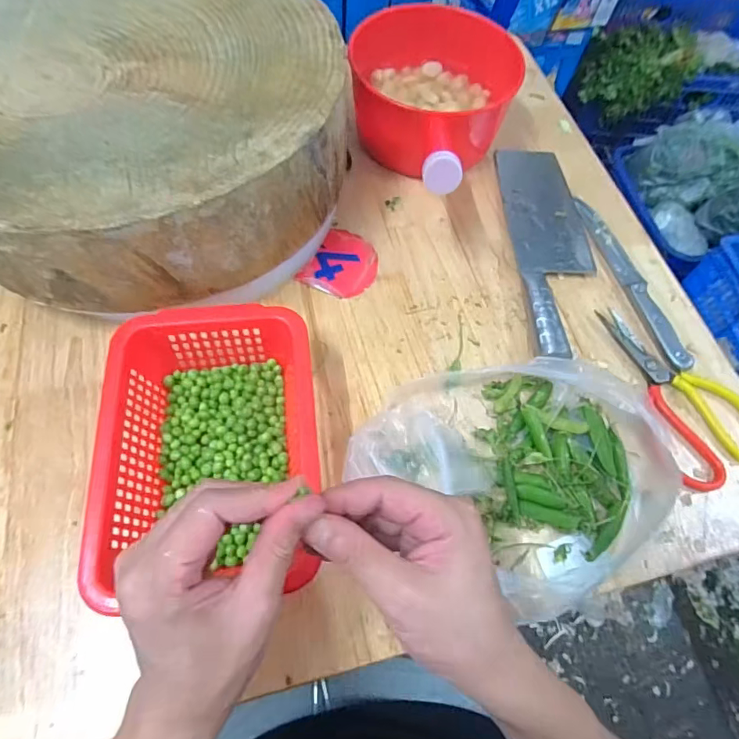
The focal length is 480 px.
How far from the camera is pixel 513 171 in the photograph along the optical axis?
2.038 ft

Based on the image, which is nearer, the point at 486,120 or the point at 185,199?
the point at 185,199

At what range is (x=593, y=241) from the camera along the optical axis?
567 millimetres

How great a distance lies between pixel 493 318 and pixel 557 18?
1016mm

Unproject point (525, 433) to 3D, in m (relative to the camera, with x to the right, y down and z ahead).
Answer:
(0.145, 0.060, 0.448)

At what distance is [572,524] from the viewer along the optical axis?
1.374 ft

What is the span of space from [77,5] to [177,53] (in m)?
0.120

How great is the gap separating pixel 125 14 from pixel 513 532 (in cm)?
62.1

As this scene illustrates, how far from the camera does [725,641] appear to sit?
1.084 metres

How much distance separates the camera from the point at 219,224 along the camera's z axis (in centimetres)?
39.0

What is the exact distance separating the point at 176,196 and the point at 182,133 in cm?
8.5

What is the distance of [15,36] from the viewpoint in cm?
44.7

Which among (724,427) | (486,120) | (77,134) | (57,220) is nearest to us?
(57,220)

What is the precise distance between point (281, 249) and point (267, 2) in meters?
0.264

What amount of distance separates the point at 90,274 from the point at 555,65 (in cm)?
128.8

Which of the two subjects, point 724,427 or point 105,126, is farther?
point 724,427

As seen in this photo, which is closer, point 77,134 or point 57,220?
point 57,220

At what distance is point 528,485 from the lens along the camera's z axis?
0.426 metres

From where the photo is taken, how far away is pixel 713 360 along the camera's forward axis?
50.3 cm

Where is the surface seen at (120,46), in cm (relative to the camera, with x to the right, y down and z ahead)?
(-24.0, -31.0, 45.8)

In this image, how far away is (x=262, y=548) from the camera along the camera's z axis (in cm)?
24.4

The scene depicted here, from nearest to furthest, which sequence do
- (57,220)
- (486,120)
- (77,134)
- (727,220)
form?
(57,220) → (77,134) → (486,120) → (727,220)

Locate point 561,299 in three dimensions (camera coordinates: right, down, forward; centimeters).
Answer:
(21.3, -7.8, 53.4)
